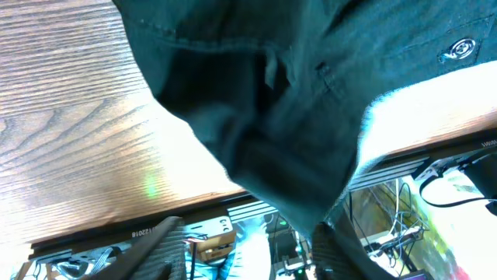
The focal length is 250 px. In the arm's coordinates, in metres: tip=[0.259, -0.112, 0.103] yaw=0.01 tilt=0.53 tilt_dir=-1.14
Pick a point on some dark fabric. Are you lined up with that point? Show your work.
Dark fabric: at (269, 70)
Going straight down, the gripper lands at: (207, 57)
Gap right in the picture ≈ 0.040 m
Gap up in the picture ≈ -0.011 m
Picture right, in the arm's axes = (cos(yaw), sin(yaw)) = (cos(0.01), sin(0.01)) = (1.000, 0.010)
Picture up, in the arm's axes = (-sin(yaw), cos(yaw)) = (-0.010, 1.000)
Move = gap right · picture right + gap up · picture up = 0.040 · (1.000, 0.010) + (-0.011) · (-0.010, 1.000) = (0.040, -0.011) m
Target = tip + move = (0.259, -0.112) + (0.040, -0.011) = (0.299, -0.123) m
Length of the move = √(0.040² + (-0.011)²) = 0.041 m
Lined up (within 0.02 m)? 0.041 ≥ 0.02, so no
